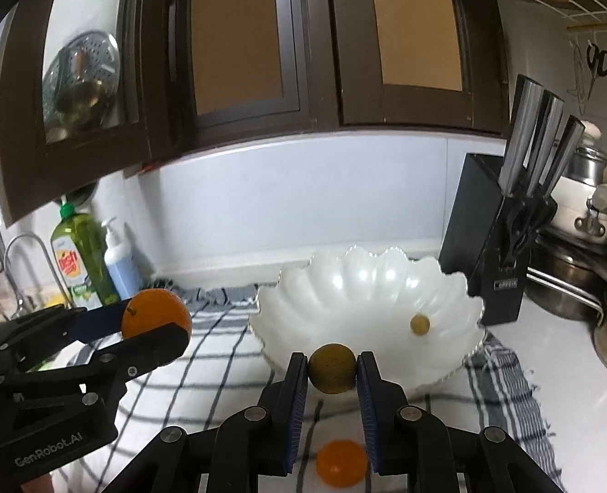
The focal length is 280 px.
(1) Find the depth of the surface at 167,210. Measure in millimetres. Number only.
Solution: 487
(2) Report the depth value at the surface at 167,211. Measure in millimetres. Number only.
Solution: 487
(3) ok so the surface at 166,274 and the surface at 352,282, which one is further away from the camera in this shot
Solution: surface at 166,274
(4) Measured from the camera, is the surface at 424,315 farther than the surface at 181,113? (Y/N)
Solution: N.
(5) Depth to the surface at 345,382, please. Measure in millimetres. Number only.
Solution: 108
(6) Give me the direct distance from the surface at 345,382 to the surface at 424,315. Measure in millimetres. Number only.
Solution: 295
